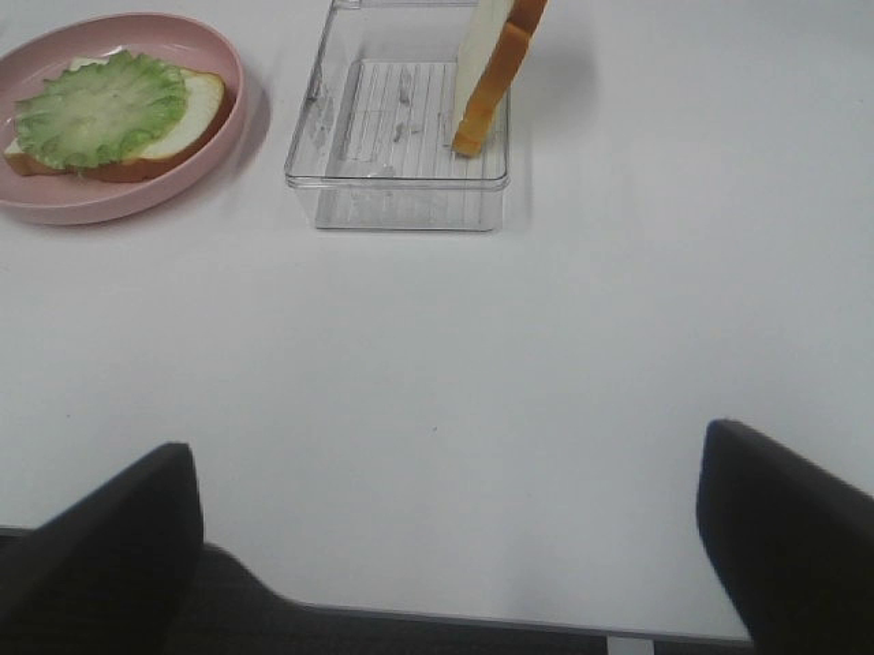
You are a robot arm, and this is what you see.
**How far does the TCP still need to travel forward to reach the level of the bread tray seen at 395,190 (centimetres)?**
approximately 29.1 centimetres

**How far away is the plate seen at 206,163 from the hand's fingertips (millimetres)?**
approximately 379 millimetres

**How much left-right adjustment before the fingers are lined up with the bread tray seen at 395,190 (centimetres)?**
left by 1.8 centimetres

